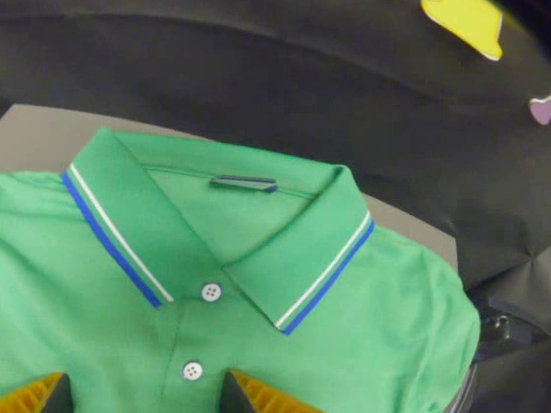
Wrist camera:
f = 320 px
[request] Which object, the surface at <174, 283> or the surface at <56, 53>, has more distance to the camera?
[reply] the surface at <56, 53>
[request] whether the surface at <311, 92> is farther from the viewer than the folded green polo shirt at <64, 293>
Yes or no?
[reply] yes
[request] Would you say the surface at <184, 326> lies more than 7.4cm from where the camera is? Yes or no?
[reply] yes
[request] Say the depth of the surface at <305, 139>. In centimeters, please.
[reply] approximately 69.9cm
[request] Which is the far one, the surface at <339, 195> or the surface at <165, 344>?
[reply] the surface at <339, 195>
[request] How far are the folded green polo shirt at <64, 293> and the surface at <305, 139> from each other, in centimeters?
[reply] approximately 64.6cm
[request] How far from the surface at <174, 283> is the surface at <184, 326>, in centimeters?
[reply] approximately 2.3cm
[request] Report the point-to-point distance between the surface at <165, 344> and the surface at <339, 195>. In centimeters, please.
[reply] approximately 13.7cm
